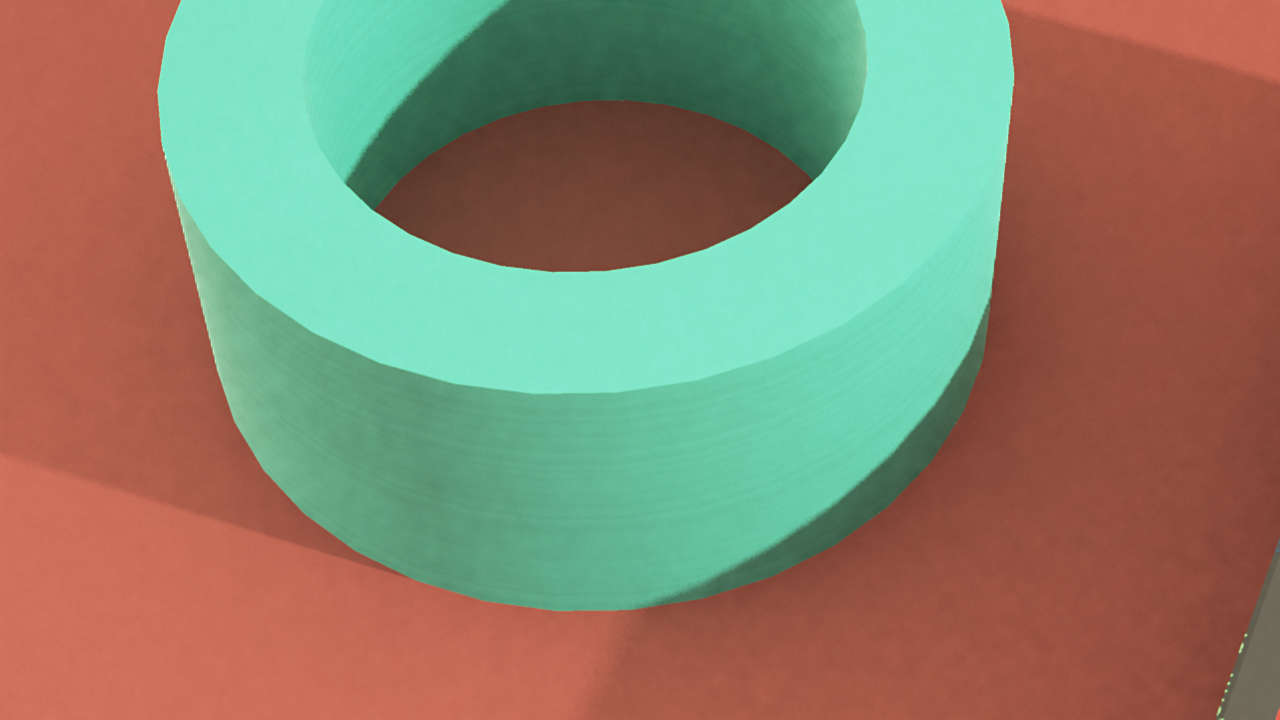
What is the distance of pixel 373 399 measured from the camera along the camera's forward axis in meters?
0.349

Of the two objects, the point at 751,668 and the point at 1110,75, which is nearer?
the point at 751,668

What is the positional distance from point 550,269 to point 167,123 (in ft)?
0.227

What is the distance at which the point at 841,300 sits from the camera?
345 mm

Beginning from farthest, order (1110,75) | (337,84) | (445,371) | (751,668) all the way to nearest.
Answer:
(1110,75) → (337,84) → (751,668) → (445,371)

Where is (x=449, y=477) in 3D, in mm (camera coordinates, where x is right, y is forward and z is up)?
(-24, 356, -15)

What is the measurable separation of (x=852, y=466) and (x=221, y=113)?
9.6 cm

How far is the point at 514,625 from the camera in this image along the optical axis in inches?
14.73

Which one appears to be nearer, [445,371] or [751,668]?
[445,371]

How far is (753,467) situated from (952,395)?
4.1 centimetres

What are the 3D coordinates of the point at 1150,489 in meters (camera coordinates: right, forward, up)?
(0.071, 0.385, -0.018)

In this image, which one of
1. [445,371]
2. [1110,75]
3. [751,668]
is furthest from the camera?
[1110,75]

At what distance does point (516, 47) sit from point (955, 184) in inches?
3.61

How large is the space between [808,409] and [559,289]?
0.035m

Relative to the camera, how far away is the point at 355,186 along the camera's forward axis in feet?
1.349

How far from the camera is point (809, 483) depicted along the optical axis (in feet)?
1.199

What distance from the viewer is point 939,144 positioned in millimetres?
361

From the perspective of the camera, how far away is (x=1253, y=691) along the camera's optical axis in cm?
32.0

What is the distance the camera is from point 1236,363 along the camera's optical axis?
1.306 feet

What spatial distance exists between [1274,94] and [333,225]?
0.158m

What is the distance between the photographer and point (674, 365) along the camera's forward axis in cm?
34.0

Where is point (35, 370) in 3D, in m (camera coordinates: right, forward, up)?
(-0.088, 0.404, -0.002)
